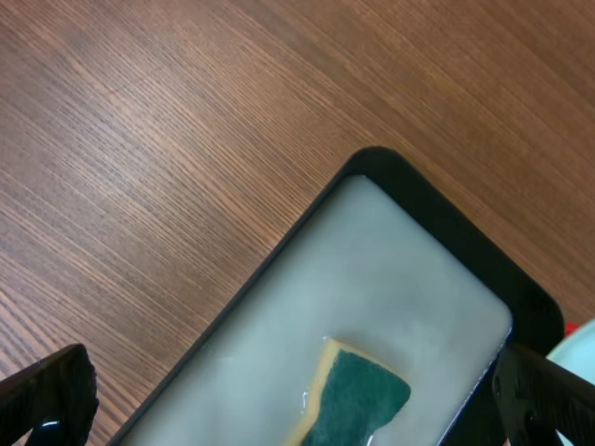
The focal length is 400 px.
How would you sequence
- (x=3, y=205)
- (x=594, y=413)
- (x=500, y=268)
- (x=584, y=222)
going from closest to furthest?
(x=594, y=413), (x=3, y=205), (x=500, y=268), (x=584, y=222)

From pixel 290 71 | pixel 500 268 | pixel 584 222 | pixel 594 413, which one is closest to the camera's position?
pixel 594 413

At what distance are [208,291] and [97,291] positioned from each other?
68 mm

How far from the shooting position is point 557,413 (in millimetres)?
73

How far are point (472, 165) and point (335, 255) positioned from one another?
0.136 metres

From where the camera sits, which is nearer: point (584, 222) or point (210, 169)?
point (210, 169)

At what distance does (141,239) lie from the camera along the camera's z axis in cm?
25.7

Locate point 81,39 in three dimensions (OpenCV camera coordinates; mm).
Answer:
(-146, -124, 268)

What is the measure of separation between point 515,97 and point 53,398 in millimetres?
370

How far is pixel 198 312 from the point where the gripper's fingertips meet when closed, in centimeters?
17.6

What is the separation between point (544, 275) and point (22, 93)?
15.60 inches

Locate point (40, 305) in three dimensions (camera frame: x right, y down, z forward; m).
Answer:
(-0.155, 0.050, 0.240)

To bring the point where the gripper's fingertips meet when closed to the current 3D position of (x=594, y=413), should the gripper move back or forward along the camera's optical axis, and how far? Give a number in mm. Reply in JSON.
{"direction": "back", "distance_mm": 31}

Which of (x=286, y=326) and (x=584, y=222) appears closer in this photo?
(x=286, y=326)

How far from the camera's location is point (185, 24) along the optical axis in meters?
0.284

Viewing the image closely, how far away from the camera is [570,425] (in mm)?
70

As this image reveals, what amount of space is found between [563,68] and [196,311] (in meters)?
0.364

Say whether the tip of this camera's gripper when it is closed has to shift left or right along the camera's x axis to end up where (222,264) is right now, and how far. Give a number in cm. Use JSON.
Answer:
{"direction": "left", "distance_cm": 4.8}

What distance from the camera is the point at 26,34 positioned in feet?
0.856

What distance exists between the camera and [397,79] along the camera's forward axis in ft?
1.028

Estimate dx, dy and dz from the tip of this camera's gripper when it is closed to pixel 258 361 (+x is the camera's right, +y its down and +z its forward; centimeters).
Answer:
(-2.4, 5.5, 16.4)

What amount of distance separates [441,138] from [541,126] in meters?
0.095

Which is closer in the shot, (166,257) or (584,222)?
(166,257)

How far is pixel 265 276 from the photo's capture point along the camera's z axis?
0.877 feet

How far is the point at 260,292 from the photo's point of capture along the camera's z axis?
26.5cm

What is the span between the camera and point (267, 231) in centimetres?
27.5

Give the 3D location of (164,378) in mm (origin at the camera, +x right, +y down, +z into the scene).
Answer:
(-83, 97, 248)
